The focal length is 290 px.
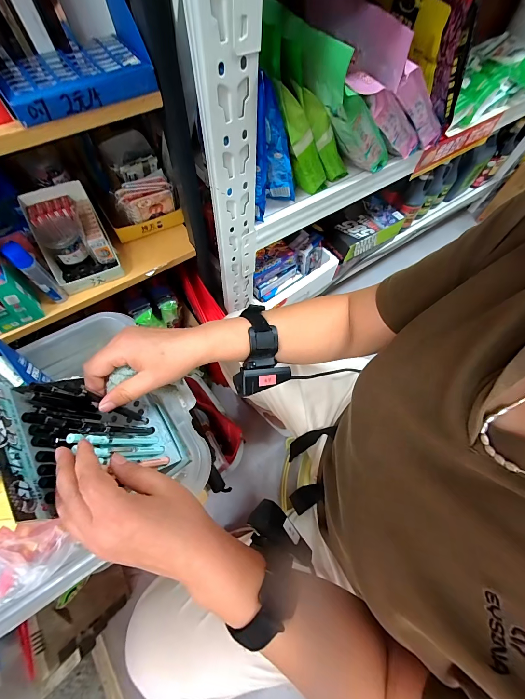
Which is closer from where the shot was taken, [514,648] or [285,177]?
[514,648]

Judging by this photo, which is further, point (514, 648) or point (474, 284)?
point (474, 284)

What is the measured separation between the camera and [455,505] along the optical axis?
0.183 meters

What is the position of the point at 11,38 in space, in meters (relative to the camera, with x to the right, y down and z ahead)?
(-0.273, -0.338, 0.311)

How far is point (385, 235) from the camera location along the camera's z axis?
96.6 centimetres

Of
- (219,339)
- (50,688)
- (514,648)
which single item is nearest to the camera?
(514,648)

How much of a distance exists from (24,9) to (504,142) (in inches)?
53.18

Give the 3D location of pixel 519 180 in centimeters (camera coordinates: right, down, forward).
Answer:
(95.8, -63.3, 107.0)

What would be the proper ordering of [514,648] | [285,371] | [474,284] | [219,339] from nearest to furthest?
1. [514,648]
2. [474,284]
3. [219,339]
4. [285,371]

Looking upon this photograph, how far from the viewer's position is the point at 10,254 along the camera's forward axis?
42.5 cm

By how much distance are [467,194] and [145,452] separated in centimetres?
141.0

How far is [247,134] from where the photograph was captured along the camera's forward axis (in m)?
0.398

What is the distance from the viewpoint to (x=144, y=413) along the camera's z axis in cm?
37.8

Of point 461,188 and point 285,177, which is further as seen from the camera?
point 461,188

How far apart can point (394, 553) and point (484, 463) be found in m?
0.093

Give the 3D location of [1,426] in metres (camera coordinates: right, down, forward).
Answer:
(-0.225, 0.066, 0.247)

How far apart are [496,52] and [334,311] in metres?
0.965

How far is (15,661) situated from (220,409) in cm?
49.6

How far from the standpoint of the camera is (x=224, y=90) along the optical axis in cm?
34.0

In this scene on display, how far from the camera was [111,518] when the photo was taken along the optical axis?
0.210 meters

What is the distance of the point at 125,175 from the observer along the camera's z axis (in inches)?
20.84

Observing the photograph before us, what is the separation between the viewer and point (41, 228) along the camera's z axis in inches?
20.24

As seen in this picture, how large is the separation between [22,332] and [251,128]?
504mm
